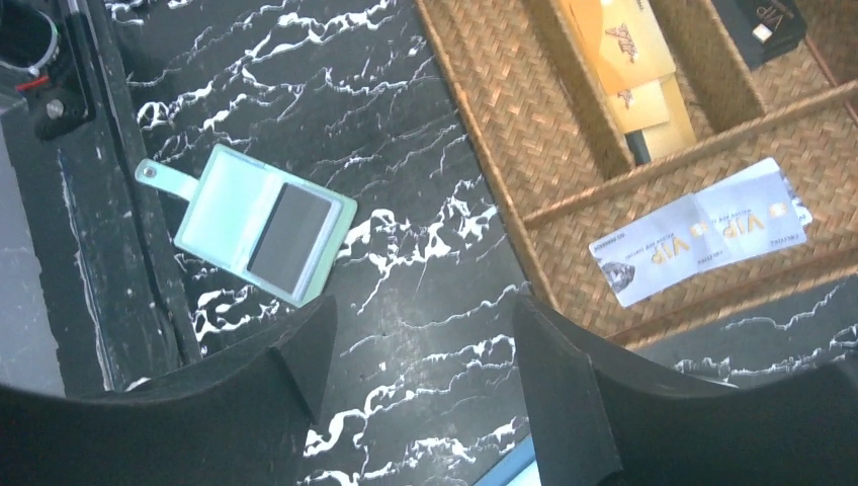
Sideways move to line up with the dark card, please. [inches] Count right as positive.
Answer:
+10.0
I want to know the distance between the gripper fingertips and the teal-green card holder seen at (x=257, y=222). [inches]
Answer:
11.2
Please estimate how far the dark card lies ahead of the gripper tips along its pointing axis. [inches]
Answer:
9.7
